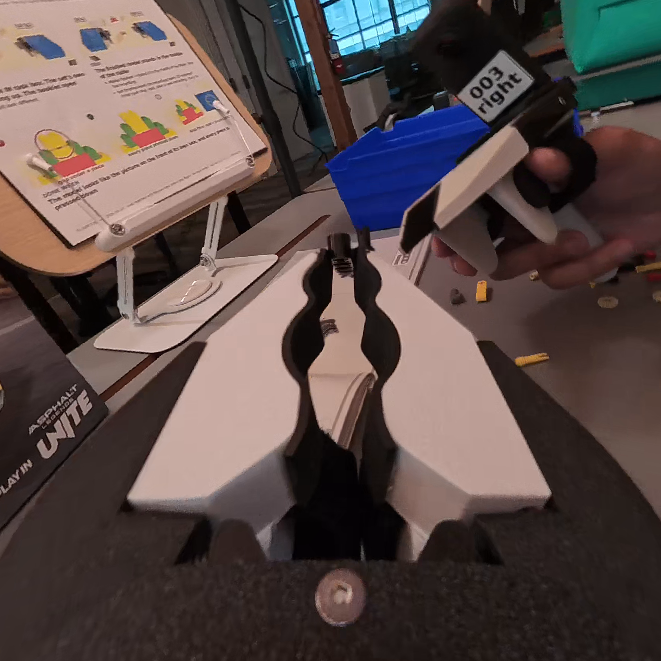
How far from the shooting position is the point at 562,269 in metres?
0.246

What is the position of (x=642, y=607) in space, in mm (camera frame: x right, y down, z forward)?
(39, 34, 53)

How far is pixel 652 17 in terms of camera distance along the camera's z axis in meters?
0.931

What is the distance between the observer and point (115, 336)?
53.5 cm

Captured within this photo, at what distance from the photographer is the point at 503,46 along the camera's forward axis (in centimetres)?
24.0

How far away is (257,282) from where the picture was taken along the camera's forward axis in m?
0.543

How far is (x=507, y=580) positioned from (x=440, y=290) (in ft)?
1.130

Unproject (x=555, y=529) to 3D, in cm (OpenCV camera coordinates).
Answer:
(3.3, 2.8, 6.1)

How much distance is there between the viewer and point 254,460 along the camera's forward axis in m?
0.071

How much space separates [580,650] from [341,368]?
0.278 m

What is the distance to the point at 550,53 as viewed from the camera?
214.2 centimetres

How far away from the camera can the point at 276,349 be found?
0.310 feet

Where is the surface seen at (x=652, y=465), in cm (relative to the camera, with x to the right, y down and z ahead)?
(14.9, 6.1, 19.2)

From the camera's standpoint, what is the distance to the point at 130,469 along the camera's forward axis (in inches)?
2.80

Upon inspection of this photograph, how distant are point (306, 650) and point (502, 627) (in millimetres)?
22
